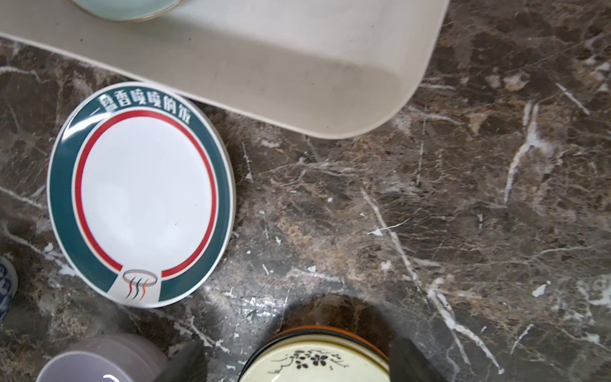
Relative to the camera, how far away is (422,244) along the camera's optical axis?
0.234 m

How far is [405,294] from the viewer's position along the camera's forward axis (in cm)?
23.9

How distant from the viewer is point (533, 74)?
21.4 cm

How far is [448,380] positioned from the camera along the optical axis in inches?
9.39

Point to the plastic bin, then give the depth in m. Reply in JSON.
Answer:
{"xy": [311, 47], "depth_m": 0.234}

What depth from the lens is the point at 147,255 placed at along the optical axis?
263 millimetres

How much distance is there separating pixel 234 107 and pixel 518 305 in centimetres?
24.9

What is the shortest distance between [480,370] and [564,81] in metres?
0.213

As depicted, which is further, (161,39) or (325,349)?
(161,39)

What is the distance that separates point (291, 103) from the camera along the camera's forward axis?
0.785 feet

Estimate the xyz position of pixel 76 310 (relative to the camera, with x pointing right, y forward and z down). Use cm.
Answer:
(-23.8, 29.4, 11.6)

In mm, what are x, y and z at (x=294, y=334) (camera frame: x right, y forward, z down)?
(-9, 227, 106)

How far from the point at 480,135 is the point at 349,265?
0.138 meters

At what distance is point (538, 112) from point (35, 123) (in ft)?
1.475

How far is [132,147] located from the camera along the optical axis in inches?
10.18

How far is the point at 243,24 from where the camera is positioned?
0.241 metres

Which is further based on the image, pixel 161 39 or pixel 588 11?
pixel 161 39

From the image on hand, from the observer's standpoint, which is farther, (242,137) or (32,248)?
(32,248)

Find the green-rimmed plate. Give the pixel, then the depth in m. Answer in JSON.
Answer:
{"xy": [140, 195], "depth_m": 0.262}
